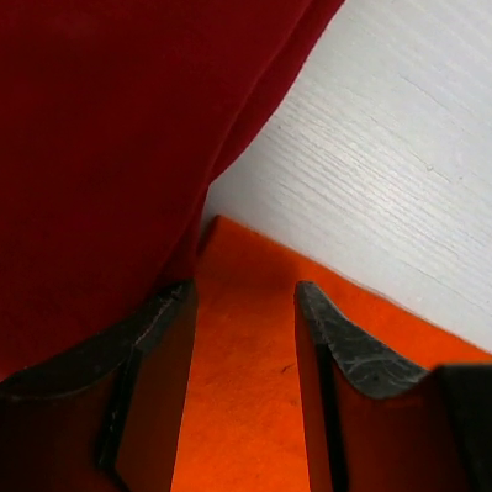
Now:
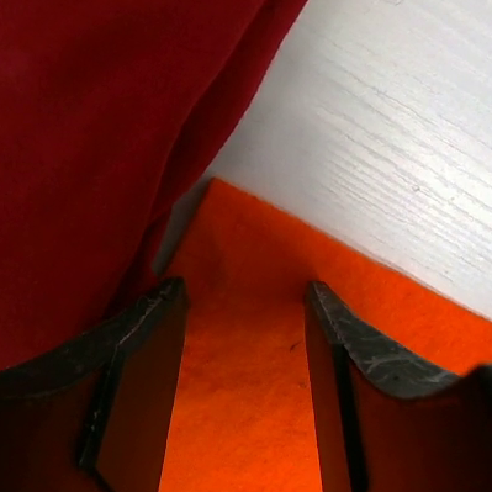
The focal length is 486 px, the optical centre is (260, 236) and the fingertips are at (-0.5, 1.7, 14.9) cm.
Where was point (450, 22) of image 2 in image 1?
[467, 14]
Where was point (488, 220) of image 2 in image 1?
[488, 198]
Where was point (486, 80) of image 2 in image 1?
out of view
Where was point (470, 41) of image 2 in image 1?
[482, 32]
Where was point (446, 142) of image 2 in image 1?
[458, 126]
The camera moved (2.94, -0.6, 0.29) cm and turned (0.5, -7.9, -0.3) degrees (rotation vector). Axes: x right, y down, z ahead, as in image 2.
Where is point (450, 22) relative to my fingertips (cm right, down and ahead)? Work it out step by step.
In image 1: (467, 14)
Lens distortion: small
Corrected for the turn = (467, 14) rotated by (-0.5, 7.9, 0.3) degrees = (552, 4)
Shift in x = 552 − 450 = 102 px
Pixels from centre = 552 − 260 = 292 px
Depth = (focal length × move right − pixels from centre × move ahead) ÷ shift = (486 × 2.94 − 292 × 0.29) ÷ 102 = (1428.84 − 84.68) ÷ 102 = 1344.16 ÷ 102 = 13.2 cm
Right of the camera = (x − centre x) × depth ÷ focal length = (450 − 260) × 13.2 ÷ 486 = 5.2 cm
Down from the camera = (y − centre y) × depth ÷ focal length = (22 − 236) × 13.2 ÷ 486 = -5.8 cm
From the fingertips = (right, down, depth) − fingertips = (5.2, -5.8, 13.2) − (-0.5, 1.7, 14.9) = (5.7, -7.5, -1.7) cm
Between the fingers? no
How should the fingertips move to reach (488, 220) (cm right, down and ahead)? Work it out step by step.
In image 1: (488, 198)
Lens distortion: small
Corrected for the turn = (488, 198) rotated by (-0.5, 7.9, 0.3) degrees = (576, 201)
Shift in x = 576 − 488 = 88 px
Pixels from centre = 576 − 260 = 316 px
Depth = (focal length × move right − pixels from centre × move ahead) ÷ shift = (486 × 2.94 − 316 × 0.29) ÷ 88 = (1428.84 − 91.64) ÷ 88 = 1337.2 ÷ 88 = 15.2 cm
Right of the camera = (x − centre x) × depth ÷ focal length = (488 − 260) × 15.2 ÷ 486 = 7.1 cm
Down from the camera = (y − centre y) × depth ÷ focal length = (220 − 236) × 15.2 ÷ 486 = -0.5 cm
From the fingertips = (right, down, depth) − fingertips = (7.1, -0.5, 15.2) − (-0.5, 1.7, 14.9) = (7.6, -2.2, 0.3) cm
Between the fingers? no
